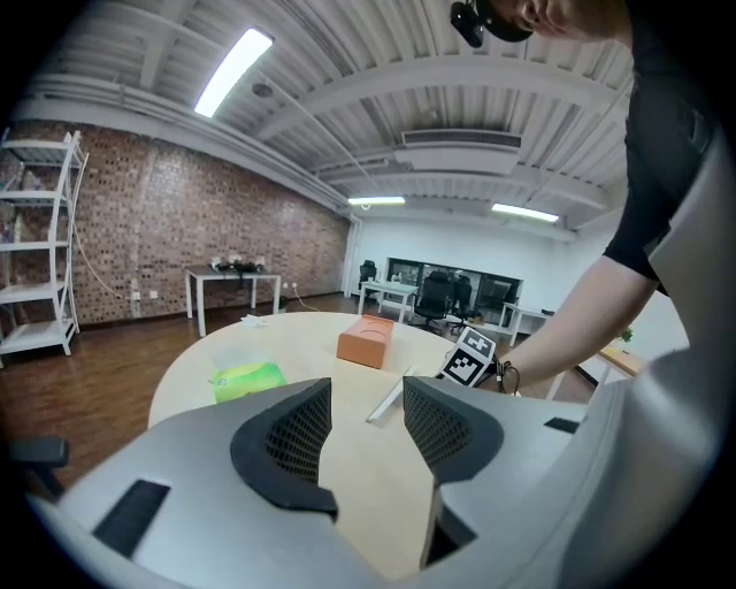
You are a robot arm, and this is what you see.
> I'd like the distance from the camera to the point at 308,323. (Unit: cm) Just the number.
72.0
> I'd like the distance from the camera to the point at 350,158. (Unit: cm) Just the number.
237.6
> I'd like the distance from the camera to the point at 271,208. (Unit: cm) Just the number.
271.8
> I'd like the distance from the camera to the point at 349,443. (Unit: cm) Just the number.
23.0
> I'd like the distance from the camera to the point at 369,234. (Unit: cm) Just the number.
491.0
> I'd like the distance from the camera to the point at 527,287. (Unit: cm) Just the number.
332.7
